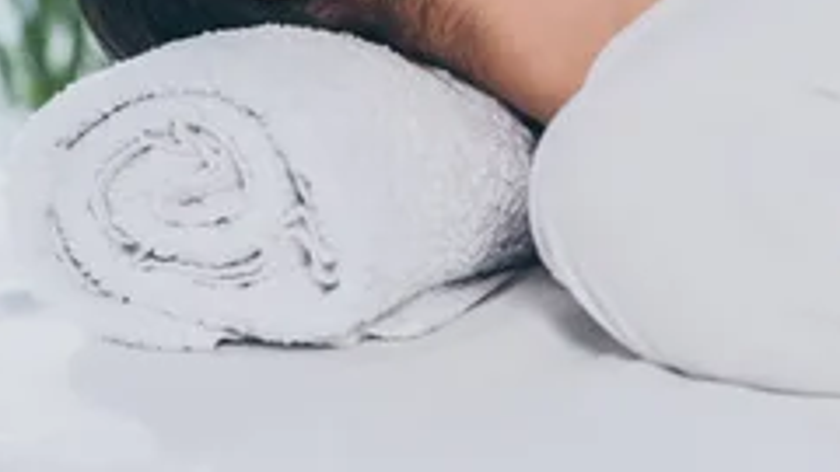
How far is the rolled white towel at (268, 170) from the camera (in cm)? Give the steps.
Edge pixels: (6, 197), (531, 170)
True size ≈ 20.6 cm
Size in pixels = √((531 - 6)² + (197 - 170)²) = 526 px
Focal length ≈ 4910 px
Distance = focal length · true size / size in pixels = 4910 · 20.6 / 526 = 192.3 cm
